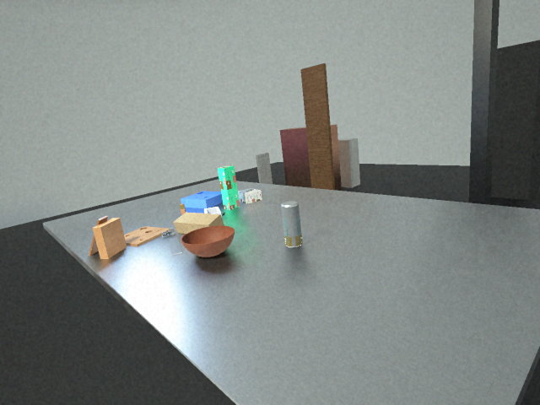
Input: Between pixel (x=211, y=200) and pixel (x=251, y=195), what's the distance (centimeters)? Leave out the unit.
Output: 20.3
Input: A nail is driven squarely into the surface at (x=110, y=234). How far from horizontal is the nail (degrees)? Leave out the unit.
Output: 0
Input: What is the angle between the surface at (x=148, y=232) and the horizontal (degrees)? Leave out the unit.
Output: 1
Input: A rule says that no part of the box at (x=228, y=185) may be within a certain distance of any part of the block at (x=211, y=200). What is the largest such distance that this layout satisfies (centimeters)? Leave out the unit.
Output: 10.2
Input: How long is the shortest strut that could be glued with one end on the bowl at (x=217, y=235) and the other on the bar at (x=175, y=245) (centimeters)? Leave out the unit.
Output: 3.8
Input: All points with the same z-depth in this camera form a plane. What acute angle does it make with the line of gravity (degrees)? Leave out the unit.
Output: 14
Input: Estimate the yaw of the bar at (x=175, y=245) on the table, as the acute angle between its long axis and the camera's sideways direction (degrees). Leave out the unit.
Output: 70
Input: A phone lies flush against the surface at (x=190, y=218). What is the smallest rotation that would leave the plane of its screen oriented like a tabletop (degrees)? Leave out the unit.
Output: 14
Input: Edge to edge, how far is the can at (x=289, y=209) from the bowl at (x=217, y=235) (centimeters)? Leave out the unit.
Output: 15.3
